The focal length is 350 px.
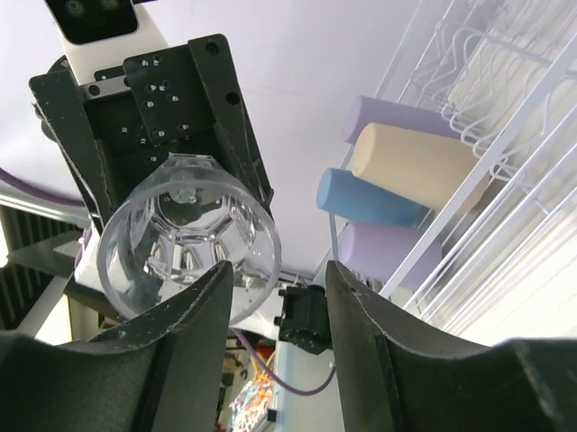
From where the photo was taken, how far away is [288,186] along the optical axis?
2.515 ft

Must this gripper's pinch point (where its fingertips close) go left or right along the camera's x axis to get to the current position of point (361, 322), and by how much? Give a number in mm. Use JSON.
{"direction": "right", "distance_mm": 21}

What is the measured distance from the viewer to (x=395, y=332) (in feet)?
0.250

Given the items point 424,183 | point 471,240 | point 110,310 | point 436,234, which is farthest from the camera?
point 110,310

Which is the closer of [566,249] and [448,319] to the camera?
[566,249]

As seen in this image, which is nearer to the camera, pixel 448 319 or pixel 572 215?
pixel 572 215

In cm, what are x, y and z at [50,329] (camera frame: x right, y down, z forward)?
(-254.4, 118.5, 372.6)

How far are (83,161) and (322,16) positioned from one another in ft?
1.632

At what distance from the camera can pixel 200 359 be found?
3.48 inches

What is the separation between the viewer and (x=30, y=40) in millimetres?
603

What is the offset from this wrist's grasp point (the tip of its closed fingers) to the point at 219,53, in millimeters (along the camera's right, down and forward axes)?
(-36, -115, 52)

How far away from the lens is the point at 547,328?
284 mm

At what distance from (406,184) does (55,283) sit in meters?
4.512

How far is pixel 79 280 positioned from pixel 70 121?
34.8 centimetres

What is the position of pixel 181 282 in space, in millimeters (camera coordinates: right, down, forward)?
(-51, 30, 167)

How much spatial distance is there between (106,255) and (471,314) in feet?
1.184

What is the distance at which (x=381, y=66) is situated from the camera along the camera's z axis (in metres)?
0.588

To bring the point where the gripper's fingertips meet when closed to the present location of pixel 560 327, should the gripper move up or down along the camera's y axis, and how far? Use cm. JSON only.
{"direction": "down", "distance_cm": 6.5}

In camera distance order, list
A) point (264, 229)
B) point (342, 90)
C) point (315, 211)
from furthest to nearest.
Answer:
point (315, 211) > point (342, 90) > point (264, 229)

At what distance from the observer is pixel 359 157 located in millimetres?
389

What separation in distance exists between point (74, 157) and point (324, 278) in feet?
2.431

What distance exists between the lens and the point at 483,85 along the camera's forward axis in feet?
1.515

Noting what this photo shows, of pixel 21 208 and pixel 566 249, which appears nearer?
pixel 566 249

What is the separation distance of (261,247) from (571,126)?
1.061 ft

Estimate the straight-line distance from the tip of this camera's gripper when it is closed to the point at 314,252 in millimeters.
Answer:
750

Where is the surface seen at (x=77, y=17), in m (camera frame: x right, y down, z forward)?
(-0.117, -0.113, 0.195)

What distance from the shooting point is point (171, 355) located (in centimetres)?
6.6
